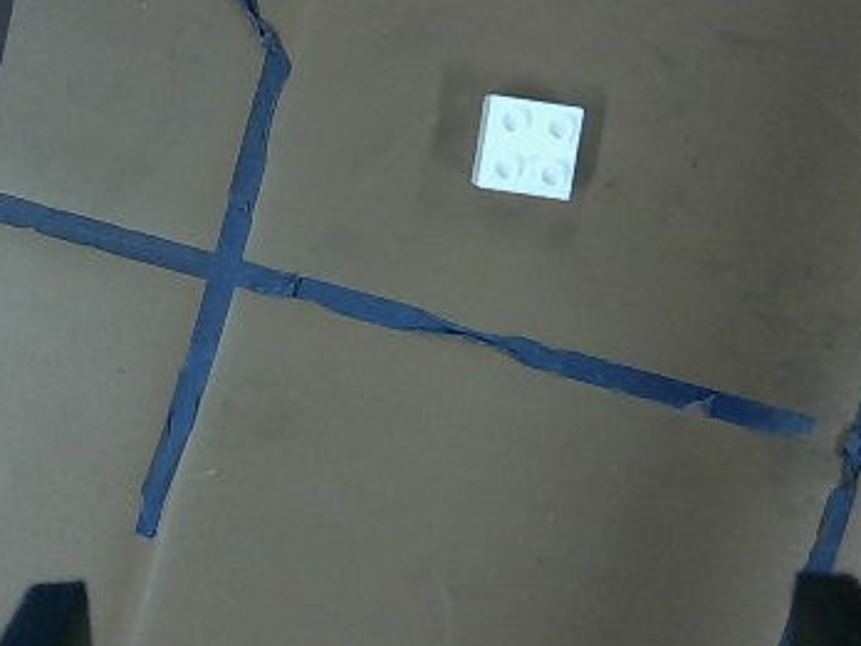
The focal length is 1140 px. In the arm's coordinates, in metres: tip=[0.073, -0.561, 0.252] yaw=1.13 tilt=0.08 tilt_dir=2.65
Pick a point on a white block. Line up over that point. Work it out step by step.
White block: at (528, 144)
Going straight down, the gripper lands at: (384, 340)
Gap right in the picture ~ 0.049 m
Gap up in the picture ~ 0.068 m
Picture right, in the arm's axes = (cos(yaw), sin(yaw)) = (cos(1.13), sin(1.13)) = (0.427, 0.904)
Picture up, in the arm's axes = (-sin(yaw), cos(yaw)) = (-0.904, 0.427)
Move = gap right * picture right + gap up * picture up = 0.049 * (0.427, 0.904) + 0.068 * (-0.904, 0.427) = (-0.041, 0.073) m
Goal = tip + move = (0.073, -0.561) + (-0.041, 0.073) = (0.032, -0.488) m
Length of the move = sqrt((-0.041)**2 + 0.073**2) = 0.084 m
Lined up to begin with (within 0.02 m)? 0.084 >= 0.02, so no
